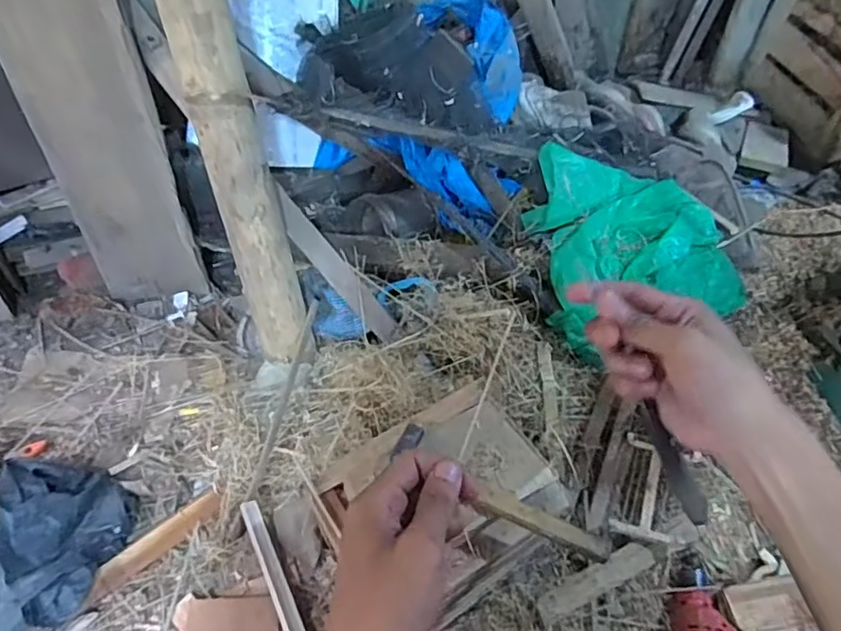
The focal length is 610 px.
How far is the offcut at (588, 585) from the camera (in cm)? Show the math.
Endpoints: (539, 616), (651, 549)
Physical span ≈ 17.2 cm
Apparent span = √((651 - 539)² + (616 - 549)²) = 131 px
Distance from the camera = focal length · physical span / apparent span = 610 · 17.2 / 131 = 80.1 cm
